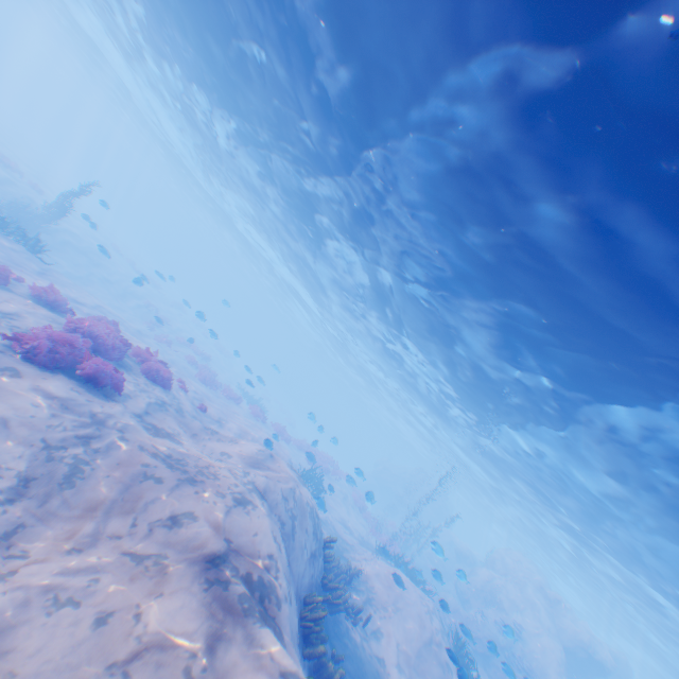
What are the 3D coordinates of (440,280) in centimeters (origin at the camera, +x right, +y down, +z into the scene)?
(438, -254, 1466)

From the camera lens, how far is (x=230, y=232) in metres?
51.7

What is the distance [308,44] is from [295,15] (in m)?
0.75

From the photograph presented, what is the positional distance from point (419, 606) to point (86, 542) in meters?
14.2

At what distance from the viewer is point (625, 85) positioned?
18.8 ft

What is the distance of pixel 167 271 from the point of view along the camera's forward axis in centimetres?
7750

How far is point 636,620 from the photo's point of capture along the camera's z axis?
28.7 meters

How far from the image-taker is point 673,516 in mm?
13617

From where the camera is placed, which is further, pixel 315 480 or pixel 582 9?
pixel 315 480

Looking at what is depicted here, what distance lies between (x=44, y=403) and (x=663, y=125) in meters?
12.2

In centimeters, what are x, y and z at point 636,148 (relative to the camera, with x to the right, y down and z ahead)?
(543, -351, 622)

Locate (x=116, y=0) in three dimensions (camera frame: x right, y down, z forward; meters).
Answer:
(-13.76, -20.89, 20.92)

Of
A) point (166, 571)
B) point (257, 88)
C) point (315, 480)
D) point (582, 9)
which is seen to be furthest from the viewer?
point (315, 480)

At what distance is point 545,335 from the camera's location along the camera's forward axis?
1187 centimetres

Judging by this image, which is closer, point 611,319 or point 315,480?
point 611,319

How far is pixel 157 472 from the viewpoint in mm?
6398

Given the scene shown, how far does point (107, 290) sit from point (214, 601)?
103 feet

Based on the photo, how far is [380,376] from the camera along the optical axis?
131 ft

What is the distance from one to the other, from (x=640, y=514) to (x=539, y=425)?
5400 millimetres

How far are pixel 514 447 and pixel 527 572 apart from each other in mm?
16561

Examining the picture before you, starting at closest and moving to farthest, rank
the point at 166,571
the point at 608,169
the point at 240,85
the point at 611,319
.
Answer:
the point at 166,571, the point at 608,169, the point at 611,319, the point at 240,85

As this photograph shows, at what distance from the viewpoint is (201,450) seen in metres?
9.02

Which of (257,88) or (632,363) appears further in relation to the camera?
(257,88)
